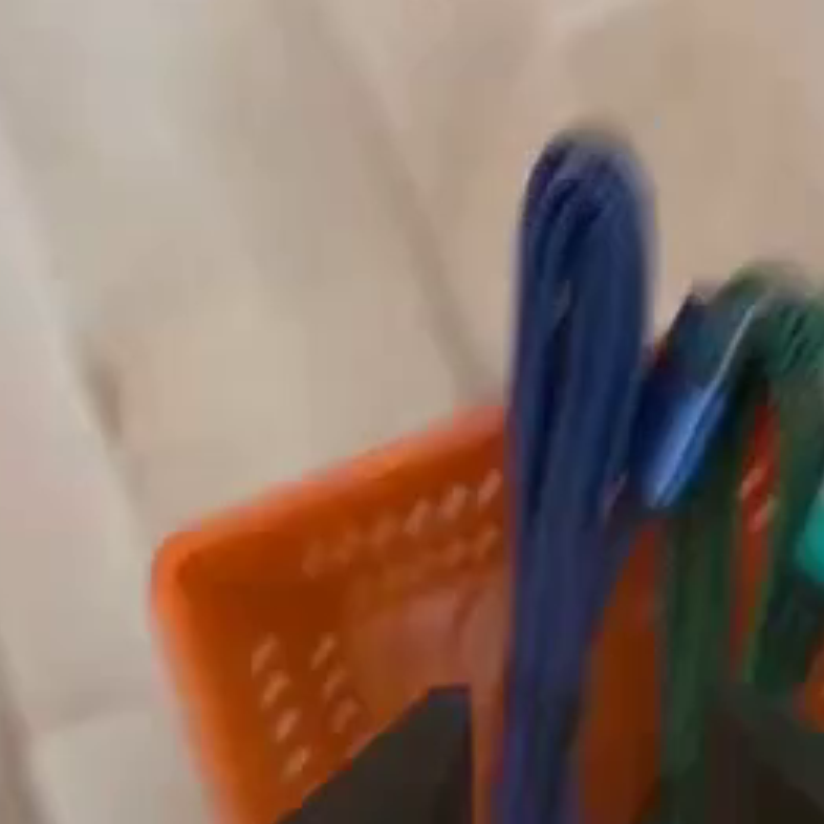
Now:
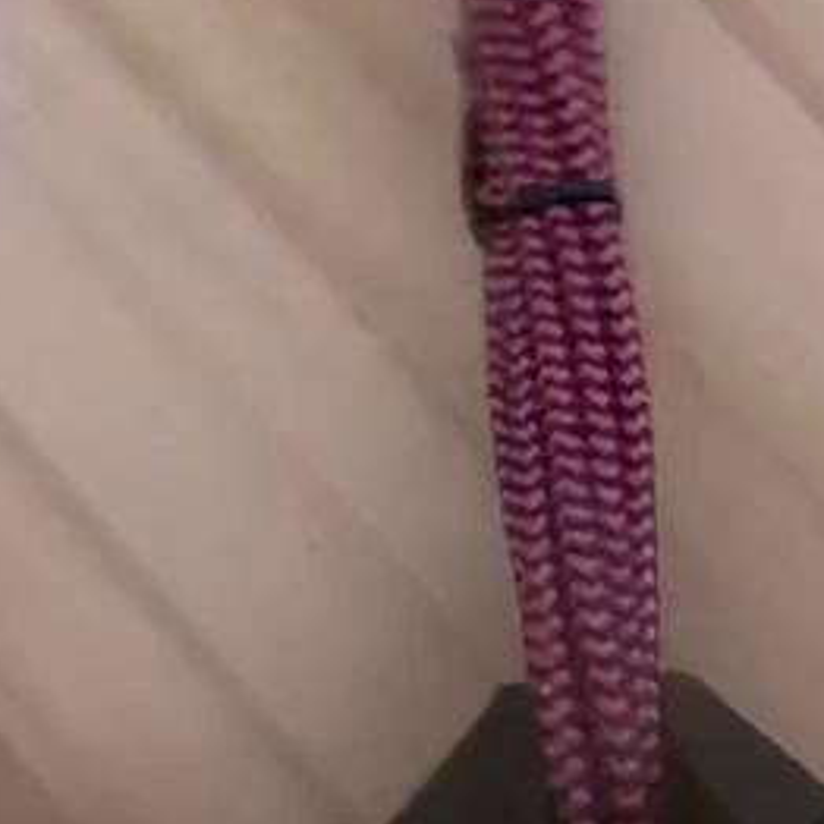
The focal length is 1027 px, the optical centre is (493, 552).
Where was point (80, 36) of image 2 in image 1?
out of view
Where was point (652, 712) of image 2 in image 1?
on the gripper
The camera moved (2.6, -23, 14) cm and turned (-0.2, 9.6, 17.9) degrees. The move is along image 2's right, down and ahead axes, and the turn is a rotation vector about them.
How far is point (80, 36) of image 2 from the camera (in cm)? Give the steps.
In image 1: out of view, so can't triangulate
Estimated depth ≈ 11.6 cm
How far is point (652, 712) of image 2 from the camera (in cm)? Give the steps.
In image 1: it moves with the camera, so can't triangulate
Estimated depth ≈ 9.3 cm
